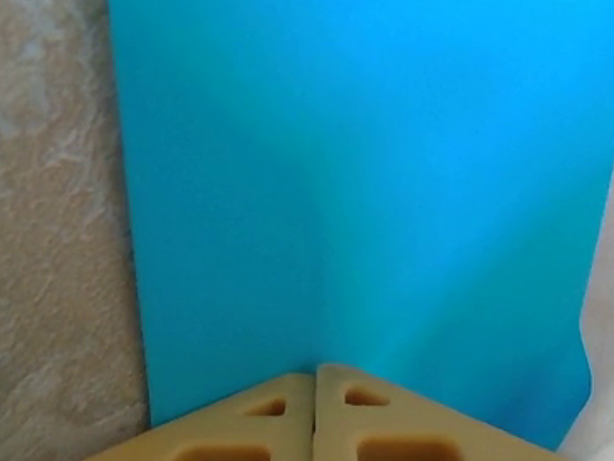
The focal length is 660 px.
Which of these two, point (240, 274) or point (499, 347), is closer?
point (240, 274)

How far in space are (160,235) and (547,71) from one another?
64 mm

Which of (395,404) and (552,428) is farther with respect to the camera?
(552,428)

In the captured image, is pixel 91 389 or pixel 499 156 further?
pixel 499 156

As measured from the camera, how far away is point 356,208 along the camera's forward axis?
8.5cm

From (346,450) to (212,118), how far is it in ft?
0.122

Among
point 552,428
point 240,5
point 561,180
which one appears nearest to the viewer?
point 240,5

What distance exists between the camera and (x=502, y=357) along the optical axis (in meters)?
0.130

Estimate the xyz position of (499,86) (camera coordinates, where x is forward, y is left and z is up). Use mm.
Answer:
(92, -27, 21)

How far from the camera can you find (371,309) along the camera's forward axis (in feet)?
0.315

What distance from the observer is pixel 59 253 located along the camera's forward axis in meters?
0.063

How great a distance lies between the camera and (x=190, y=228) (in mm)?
70

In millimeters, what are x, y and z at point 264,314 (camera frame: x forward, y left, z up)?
(83, 5, -10)

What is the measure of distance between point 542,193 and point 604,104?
19 millimetres

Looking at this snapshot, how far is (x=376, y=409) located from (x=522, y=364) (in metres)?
0.068

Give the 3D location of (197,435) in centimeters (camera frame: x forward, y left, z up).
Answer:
(7.5, 1.2, -2.3)

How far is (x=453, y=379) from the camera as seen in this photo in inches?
4.75

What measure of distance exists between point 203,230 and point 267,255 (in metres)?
0.010

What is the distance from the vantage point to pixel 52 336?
0.066 m

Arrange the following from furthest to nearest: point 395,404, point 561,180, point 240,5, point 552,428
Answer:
point 552,428 → point 561,180 → point 395,404 → point 240,5

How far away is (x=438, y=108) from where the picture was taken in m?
0.086

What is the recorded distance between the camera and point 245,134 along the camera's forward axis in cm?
6.9
